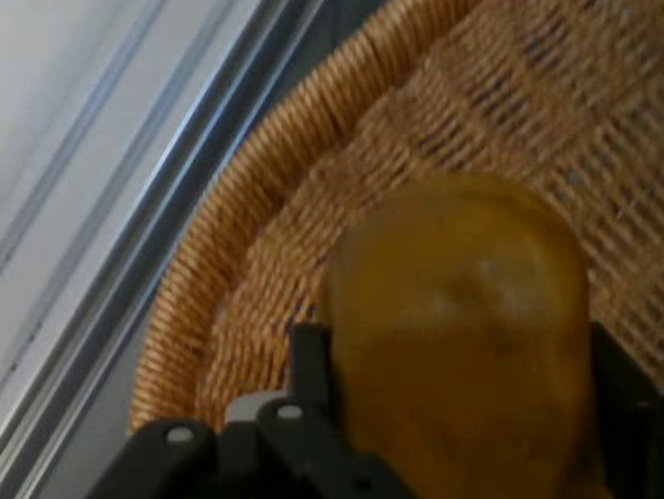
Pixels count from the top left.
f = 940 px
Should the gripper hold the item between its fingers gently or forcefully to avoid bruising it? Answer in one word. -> Gently
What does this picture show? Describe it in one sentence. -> A black gripper holds a rounded, yellow-brown object over a woven wicker basket, with pale, ridged metallic edging at the left.
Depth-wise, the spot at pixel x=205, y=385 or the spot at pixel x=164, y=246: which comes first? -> The spot at pixel x=205, y=385
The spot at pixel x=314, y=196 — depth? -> 27.3 cm
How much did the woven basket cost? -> Can't tell from the photo.
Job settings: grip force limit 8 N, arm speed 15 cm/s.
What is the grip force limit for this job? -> 8 N
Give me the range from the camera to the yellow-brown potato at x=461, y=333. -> 16.0 cm
